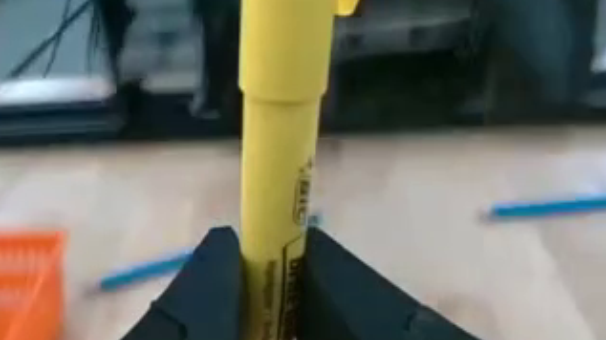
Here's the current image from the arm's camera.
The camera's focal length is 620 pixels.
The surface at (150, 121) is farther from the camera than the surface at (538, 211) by 5in.
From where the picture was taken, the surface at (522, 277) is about 15in away.
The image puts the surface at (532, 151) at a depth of 21in.
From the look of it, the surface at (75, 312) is 15in from the camera.
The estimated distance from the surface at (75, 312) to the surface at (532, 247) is 11in.
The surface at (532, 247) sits 16in from the camera.
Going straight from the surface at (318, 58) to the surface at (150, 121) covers 20in.
